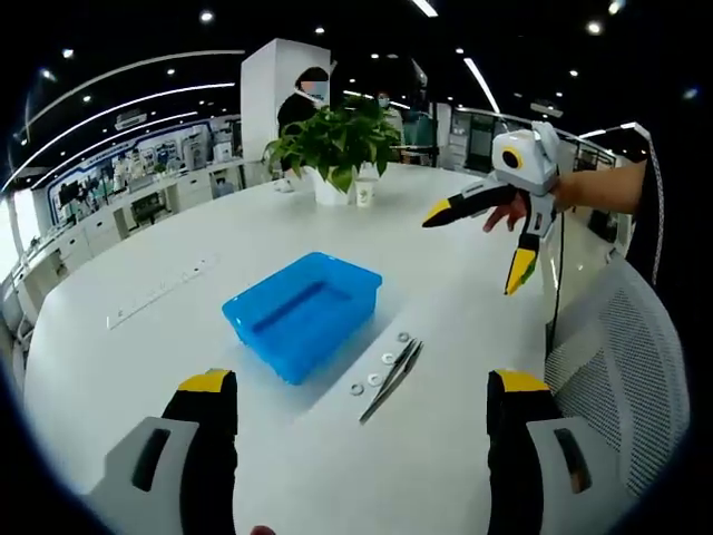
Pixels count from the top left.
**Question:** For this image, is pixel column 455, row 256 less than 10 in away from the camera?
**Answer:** no

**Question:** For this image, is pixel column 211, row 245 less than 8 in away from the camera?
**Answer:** no

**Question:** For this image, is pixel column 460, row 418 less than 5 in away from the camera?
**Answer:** no

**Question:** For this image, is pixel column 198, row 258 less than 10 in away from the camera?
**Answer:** no

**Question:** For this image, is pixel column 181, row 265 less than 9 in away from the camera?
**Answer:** no

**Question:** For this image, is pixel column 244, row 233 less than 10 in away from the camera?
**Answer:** no

